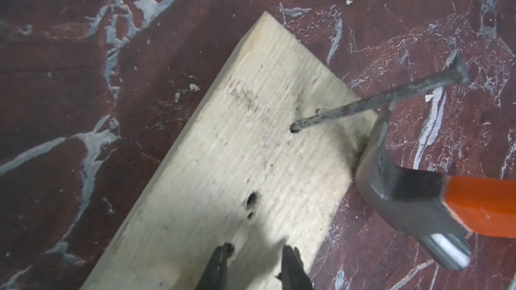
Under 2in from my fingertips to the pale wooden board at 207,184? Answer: Yes.
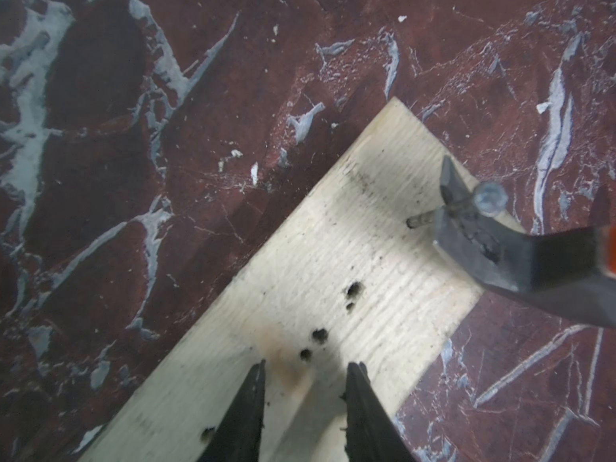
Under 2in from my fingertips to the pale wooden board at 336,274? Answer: Yes.
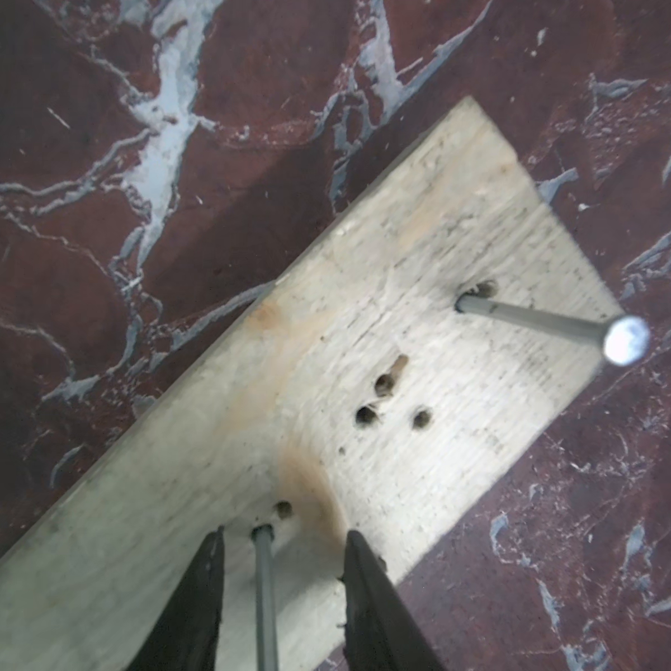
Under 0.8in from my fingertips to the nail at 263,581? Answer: Yes.
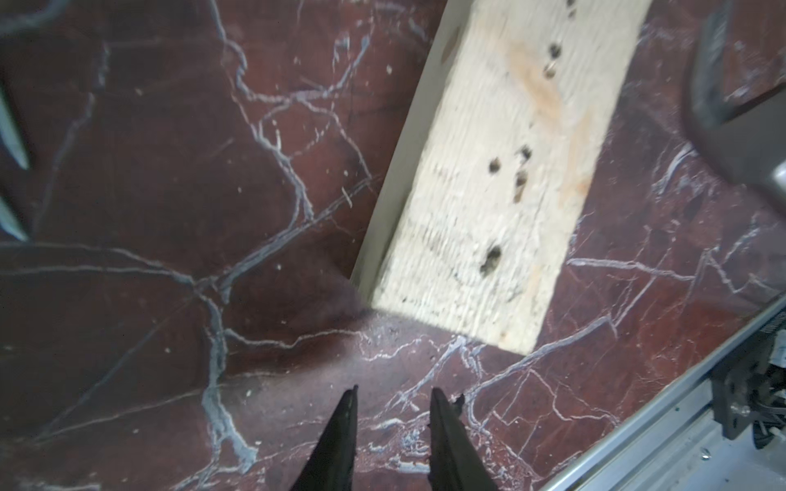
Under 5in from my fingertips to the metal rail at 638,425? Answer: No.
